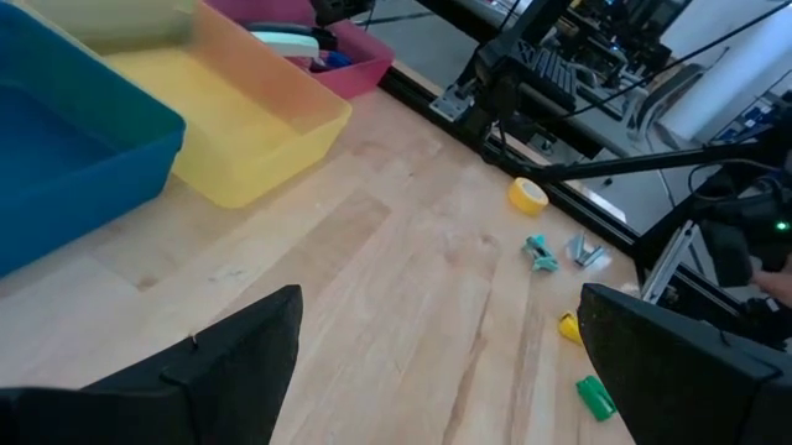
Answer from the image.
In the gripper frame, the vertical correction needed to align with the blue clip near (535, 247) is 14.9 cm down.
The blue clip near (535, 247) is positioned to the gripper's right.
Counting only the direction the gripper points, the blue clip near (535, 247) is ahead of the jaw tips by 38.8 cm.
